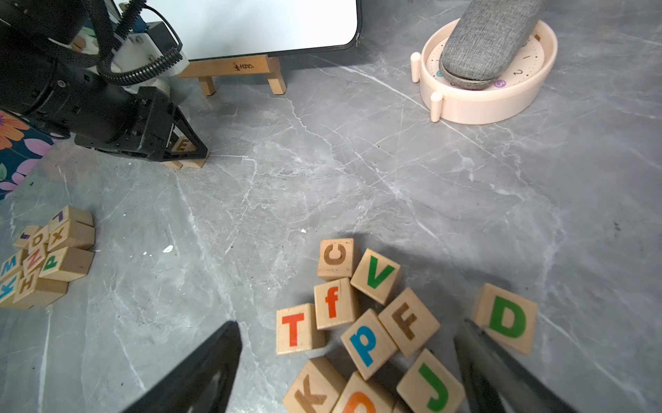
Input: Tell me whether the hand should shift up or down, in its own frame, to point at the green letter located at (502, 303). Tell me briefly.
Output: Go down.
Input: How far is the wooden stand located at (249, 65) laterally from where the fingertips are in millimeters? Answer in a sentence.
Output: Compared with the fingertips, the wooden stand located at (249, 65) sits off to the side by 131 mm to the left.
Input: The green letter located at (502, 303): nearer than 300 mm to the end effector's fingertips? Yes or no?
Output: yes
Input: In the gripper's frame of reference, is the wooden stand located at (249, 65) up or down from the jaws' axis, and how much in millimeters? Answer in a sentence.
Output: From the hand camera's perspective, the wooden stand located at (249, 65) is offset from the gripper centerline by 104 mm up.
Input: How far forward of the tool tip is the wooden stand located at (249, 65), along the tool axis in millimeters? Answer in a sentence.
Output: Ignoring sideways offset, the wooden stand located at (249, 65) is ahead of the fingertips along the approach axis by 307 mm.
